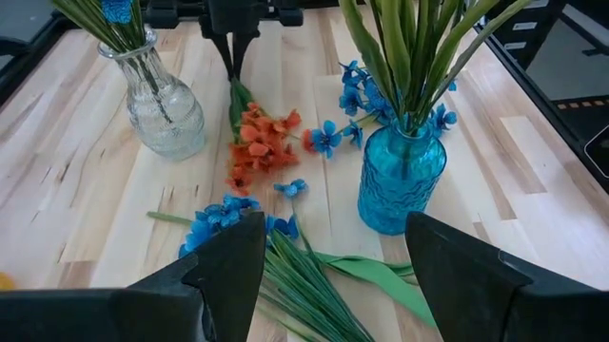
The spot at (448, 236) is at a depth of 0.08 m.
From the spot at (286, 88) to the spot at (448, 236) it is 0.38 m.
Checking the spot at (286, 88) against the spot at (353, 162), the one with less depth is the spot at (353, 162).
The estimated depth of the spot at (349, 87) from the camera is 0.38 m.
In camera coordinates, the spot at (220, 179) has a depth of 0.34 m.
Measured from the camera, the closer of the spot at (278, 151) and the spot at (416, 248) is the spot at (416, 248).
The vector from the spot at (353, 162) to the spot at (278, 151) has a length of 0.08 m.
